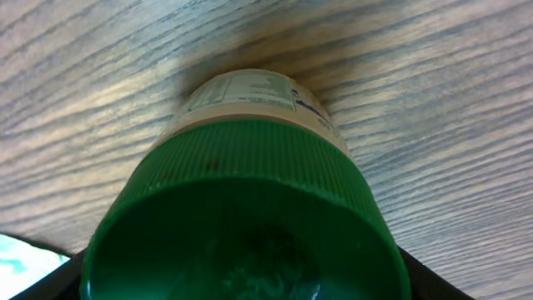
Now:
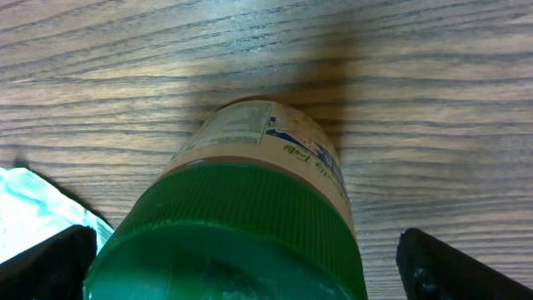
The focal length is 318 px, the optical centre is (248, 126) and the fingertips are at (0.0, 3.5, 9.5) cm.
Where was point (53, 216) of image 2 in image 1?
[29, 270]
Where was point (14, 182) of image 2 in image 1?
out of view
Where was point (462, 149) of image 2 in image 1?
[386, 99]
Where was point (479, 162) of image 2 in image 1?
[408, 107]
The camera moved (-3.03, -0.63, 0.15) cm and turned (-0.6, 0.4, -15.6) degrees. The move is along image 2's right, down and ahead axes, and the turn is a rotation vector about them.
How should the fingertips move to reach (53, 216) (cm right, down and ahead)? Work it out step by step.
Same point in image 1: (29, 270)
Lens distortion: small
With the camera's turn undone = (29, 270) rotated by (0.6, -0.4, 15.6) degrees = (-4, 202)
Parallax in x = -4 - 53 = -57 px
Pixels from centre = -4 - 248 = -252 px
Depth = (focal length · move right - pixels from centre · move ahead) / parallax = (318 · (-3.03) - (-252) · 0.15) / (-57) = (-963.54 - (-37.8)) / (-57) = -925.74 / (-57) = 16.2 cm
Right of the camera ≈ -10.1 cm
Down from the camera ≈ 4.6 cm
Offset = (right, down, depth) - fingertips = (-10.1, 4.6, 16.2) - (0.0, 3.5, 9.5) = (-10.1, 1.1, 6.7) cm
Is that point where the fingertips would close? no
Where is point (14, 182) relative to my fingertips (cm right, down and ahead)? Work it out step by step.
Same point in image 1: out of view, so can't triangulate
Depth by eye ≈ 16.1 cm
Right of the camera ≈ -12.0 cm
Down from the camera ≈ 2.9 cm
Offset = (right, down, depth) - fingertips = (-12.0, 2.9, 16.1) - (0.0, 3.5, 9.5) = (-12.0, -0.6, 6.6) cm
Is that point where the fingertips would close? no
